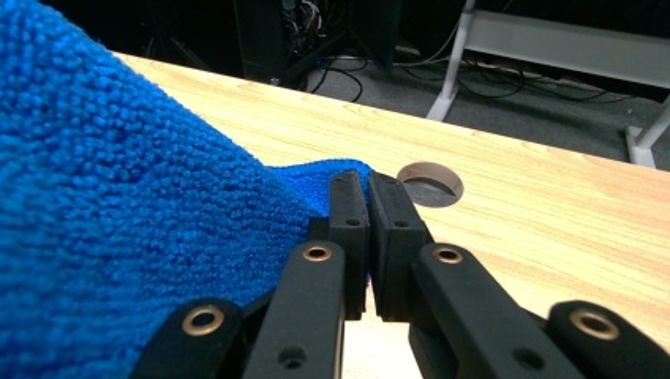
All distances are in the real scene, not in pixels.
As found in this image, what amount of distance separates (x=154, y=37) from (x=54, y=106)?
1.429 m

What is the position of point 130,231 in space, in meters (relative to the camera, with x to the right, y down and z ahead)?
(-0.042, 0.009, 0.070)

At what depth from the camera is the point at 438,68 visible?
1750 millimetres

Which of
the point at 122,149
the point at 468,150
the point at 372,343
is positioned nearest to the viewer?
the point at 122,149

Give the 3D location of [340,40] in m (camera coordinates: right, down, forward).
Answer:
(0.032, -0.782, 1.799)

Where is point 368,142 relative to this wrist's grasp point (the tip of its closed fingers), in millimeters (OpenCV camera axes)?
(21, -46, 183)

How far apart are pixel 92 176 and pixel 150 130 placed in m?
0.015

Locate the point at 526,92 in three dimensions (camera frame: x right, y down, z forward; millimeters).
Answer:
(893, -449, 1584)

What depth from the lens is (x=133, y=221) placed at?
2.78 inches

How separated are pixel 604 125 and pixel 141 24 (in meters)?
1.856

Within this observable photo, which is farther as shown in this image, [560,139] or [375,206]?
[560,139]

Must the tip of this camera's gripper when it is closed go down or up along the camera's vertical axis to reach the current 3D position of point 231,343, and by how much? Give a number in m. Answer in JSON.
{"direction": "down", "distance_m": 0.017}

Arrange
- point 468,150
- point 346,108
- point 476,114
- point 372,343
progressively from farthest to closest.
1. point 476,114
2. point 346,108
3. point 468,150
4. point 372,343

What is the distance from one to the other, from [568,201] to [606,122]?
154.0cm

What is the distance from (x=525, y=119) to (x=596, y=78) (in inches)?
17.97

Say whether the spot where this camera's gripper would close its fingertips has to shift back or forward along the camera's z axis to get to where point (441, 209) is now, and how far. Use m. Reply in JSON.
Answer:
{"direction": "forward", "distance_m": 0.130}

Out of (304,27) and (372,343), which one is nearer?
(372,343)

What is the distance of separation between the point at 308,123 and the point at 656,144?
161.2cm

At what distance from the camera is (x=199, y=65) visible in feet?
4.335

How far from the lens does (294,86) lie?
159.8cm

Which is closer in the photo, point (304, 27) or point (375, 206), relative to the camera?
point (375, 206)

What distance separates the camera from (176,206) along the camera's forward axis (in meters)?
0.079

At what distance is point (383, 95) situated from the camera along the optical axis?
1569mm

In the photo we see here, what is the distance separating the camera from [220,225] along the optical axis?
8.7cm

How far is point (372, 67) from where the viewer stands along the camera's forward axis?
176.7cm

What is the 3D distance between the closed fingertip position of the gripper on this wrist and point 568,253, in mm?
175

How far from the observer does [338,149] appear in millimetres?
290
